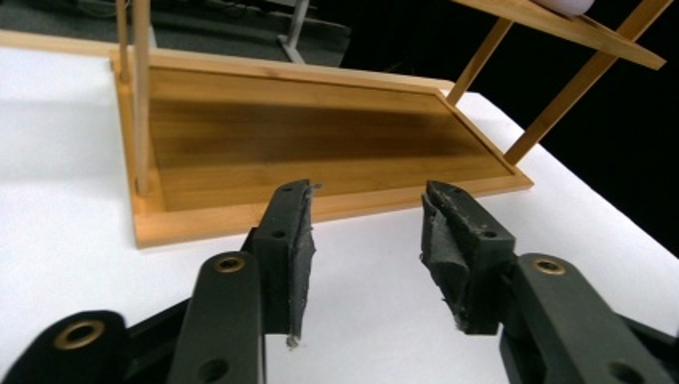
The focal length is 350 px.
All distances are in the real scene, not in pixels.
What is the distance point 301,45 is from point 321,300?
210.3 centimetres

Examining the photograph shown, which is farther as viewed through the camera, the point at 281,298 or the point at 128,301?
the point at 128,301

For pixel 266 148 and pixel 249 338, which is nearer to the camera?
pixel 249 338

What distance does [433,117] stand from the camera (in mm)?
502

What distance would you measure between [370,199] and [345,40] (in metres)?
2.361

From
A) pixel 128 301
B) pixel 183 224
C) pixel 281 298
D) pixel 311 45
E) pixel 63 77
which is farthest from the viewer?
pixel 311 45

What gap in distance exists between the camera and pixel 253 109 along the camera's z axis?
0.355 metres

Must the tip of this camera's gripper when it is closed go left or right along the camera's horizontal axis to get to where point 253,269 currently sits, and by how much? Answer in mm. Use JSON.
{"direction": "left", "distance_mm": 27}

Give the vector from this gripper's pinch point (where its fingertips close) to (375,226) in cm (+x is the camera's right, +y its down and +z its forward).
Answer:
(2.2, 2.3, 19.6)

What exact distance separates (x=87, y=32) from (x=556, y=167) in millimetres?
1749

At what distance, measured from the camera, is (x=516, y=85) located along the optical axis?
1115mm

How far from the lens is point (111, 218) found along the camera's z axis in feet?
0.733

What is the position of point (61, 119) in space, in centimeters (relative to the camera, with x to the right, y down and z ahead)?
(-21.2, -5.6, 26.3)

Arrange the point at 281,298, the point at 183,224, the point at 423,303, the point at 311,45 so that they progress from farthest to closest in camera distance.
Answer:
1. the point at 311,45
2. the point at 423,303
3. the point at 183,224
4. the point at 281,298

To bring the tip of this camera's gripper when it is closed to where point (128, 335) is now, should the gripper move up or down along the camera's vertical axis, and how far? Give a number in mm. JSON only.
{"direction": "down", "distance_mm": 17}

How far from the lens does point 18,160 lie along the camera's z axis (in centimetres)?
22.7

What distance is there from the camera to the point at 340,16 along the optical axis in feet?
8.193

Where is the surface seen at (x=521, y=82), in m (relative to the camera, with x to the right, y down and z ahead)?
(0.580, -0.351, 1.103)

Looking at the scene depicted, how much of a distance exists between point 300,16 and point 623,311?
189.0 cm

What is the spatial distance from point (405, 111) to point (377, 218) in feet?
0.731

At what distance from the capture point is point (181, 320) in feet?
0.219

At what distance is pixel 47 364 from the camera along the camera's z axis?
0.051 m

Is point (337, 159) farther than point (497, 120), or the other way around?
point (497, 120)

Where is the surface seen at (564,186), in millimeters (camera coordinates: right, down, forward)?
(335, -9, 515)

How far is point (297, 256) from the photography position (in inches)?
3.20

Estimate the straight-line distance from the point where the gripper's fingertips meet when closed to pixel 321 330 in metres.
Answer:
0.139

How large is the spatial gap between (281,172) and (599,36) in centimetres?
27.3
